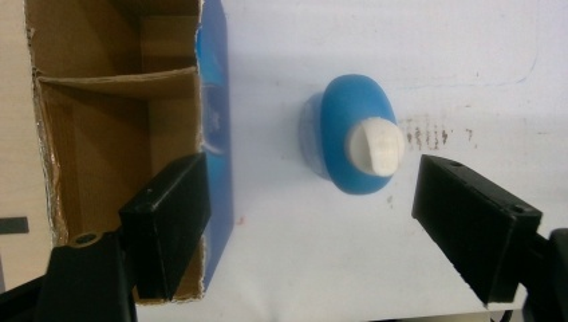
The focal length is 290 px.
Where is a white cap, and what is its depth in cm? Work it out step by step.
Location: (375, 138)
Edge pixels: (349, 133), (401, 159)
Size in pixels = sqrt((401 - 349)**2 + (159 - 133)**2) = 58 px
Physical size ~ 3.2 cm
Distance = focal length * physical size / size in pixels = 290 * 3.2 / 58 = 16.0 cm
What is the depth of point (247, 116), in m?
0.35
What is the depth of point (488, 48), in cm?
35.5
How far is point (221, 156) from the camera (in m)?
0.28
